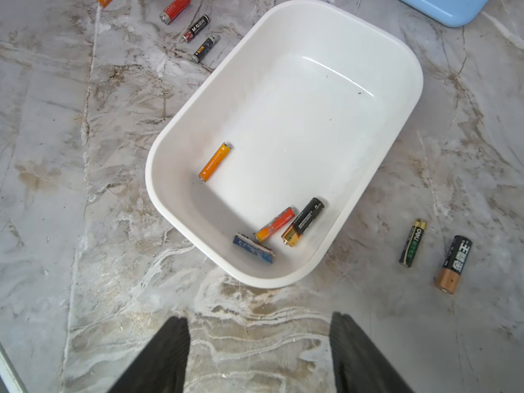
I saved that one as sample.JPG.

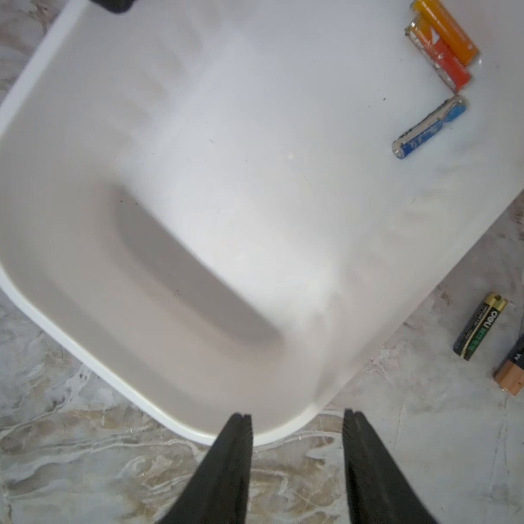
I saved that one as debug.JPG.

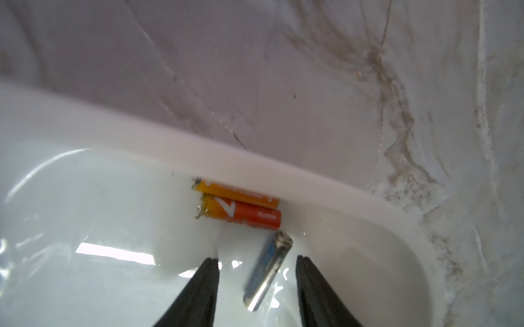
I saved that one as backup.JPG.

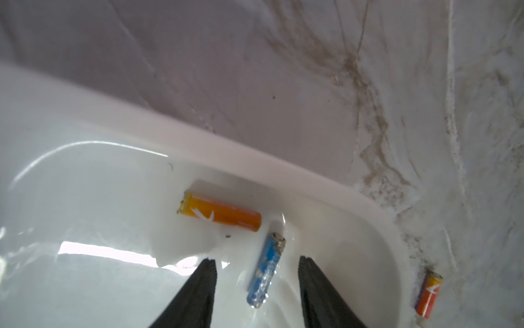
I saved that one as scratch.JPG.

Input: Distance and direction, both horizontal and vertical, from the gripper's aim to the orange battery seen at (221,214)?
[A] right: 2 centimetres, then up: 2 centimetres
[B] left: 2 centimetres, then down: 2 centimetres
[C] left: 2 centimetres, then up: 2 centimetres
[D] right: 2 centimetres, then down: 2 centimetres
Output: C
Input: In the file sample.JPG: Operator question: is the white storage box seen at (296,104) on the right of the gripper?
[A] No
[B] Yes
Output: B
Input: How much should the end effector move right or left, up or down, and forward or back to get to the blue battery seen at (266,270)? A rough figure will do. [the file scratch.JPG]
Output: right: 0 centimetres, then down: 2 centimetres, then forward: 1 centimetre
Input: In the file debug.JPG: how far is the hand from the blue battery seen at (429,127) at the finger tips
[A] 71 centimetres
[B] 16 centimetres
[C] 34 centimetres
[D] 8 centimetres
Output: B
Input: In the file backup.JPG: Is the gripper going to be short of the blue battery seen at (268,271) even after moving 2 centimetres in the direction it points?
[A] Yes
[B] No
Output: B
